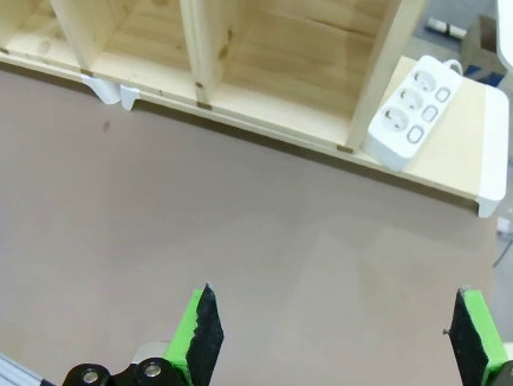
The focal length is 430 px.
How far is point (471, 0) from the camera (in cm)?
228.2
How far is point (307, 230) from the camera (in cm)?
55.5
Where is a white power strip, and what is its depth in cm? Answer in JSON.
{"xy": [403, 123], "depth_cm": 54.3}
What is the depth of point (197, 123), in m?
0.594
